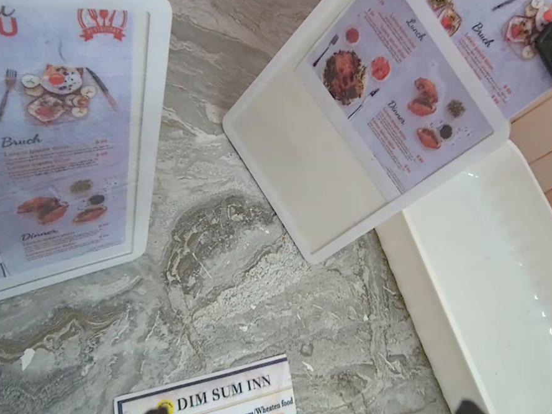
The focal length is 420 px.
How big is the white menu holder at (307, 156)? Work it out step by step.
Physical span ≈ 16.0 cm
Edges: (298, 28), (414, 201)
Span in pixels = √((414 − 298)² + (201 − 28)²) = 208 px
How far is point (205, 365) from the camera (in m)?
0.334
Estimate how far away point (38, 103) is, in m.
0.196
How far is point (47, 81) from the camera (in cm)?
19.0
